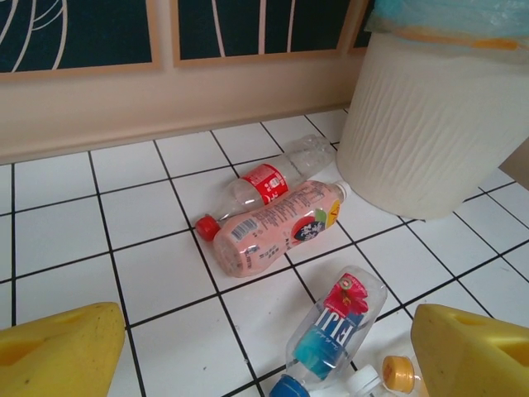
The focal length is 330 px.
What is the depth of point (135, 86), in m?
0.51
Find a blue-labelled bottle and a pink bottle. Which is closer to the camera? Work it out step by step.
Blue-labelled bottle: pixel (343, 327), depth ~ 30.9 cm
Pink bottle: pixel (277, 227), depth ~ 37.8 cm
Compare the depths: 30.9 < 37.8
Closer to the camera: blue-labelled bottle
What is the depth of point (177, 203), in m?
0.46
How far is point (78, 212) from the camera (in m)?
0.42
